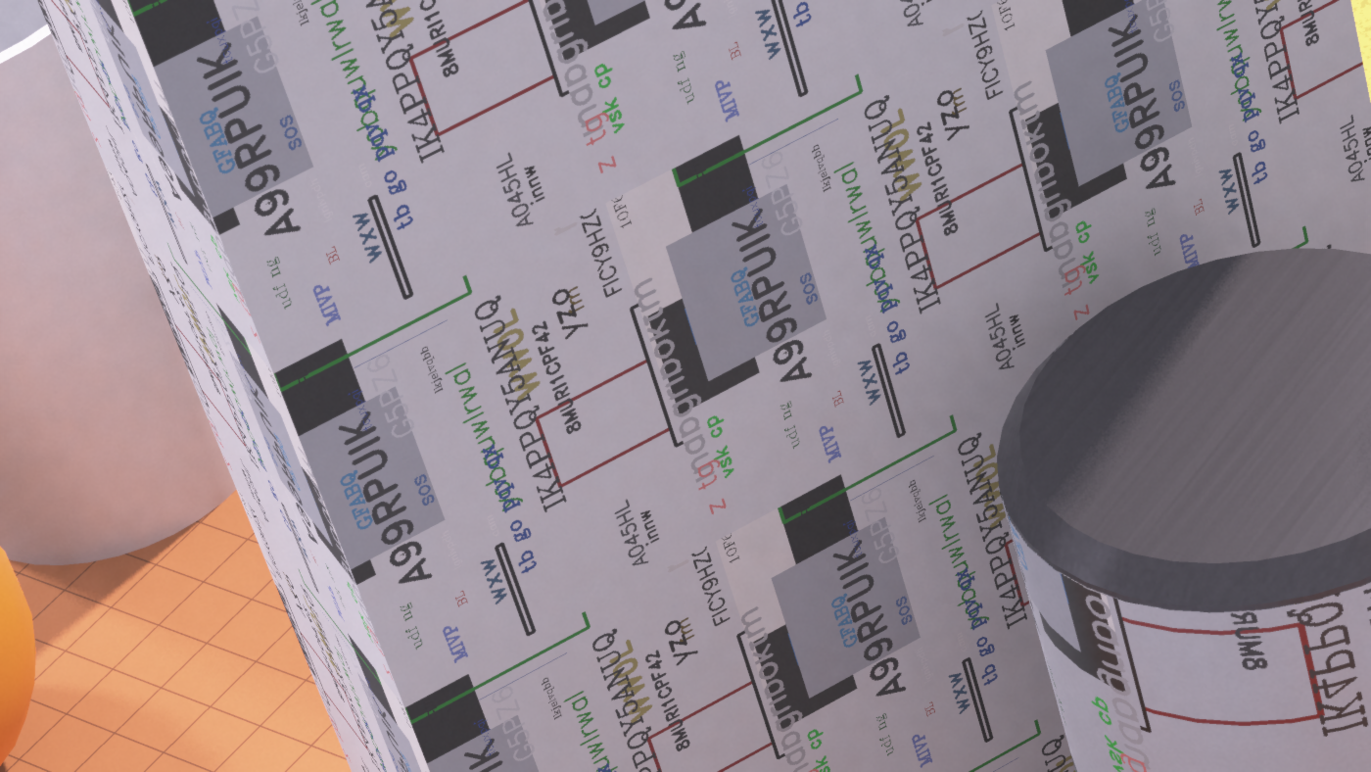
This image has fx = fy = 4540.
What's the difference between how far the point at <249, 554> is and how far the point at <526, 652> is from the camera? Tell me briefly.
Roughly 183 mm.
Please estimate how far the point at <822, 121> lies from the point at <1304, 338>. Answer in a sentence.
I get 73 mm.
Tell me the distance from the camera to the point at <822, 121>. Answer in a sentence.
Its depth is about 625 mm.
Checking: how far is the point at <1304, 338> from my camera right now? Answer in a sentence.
I'd say 625 mm.
